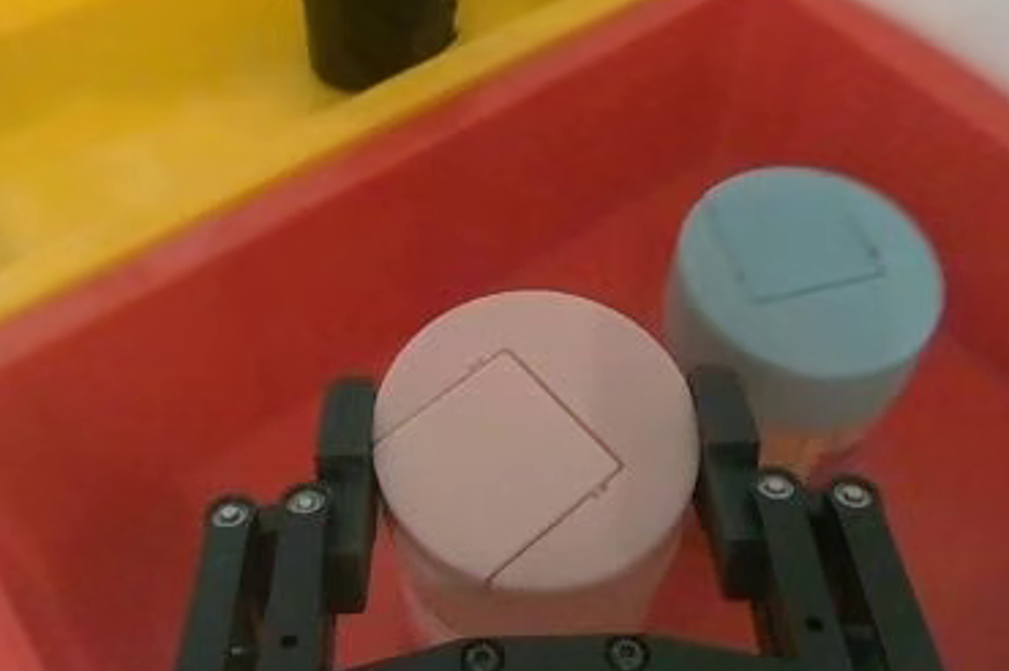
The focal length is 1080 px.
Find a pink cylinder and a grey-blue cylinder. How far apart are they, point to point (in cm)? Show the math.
Pink cylinder: at (535, 440), depth ≈ 17.1 cm
Grey-blue cylinder: at (803, 287), depth ≈ 20.1 cm
Offset across the image ≈ 5.6 cm
Depth offset = 20.1 - 17.1 = 3.0 cm
Total distance = √(offset across the image² + depth offset²) = √(5.6² + 3.0²) = 6.4 cm
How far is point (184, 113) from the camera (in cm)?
34.4
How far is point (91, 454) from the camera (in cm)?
23.2
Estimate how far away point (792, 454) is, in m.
0.210
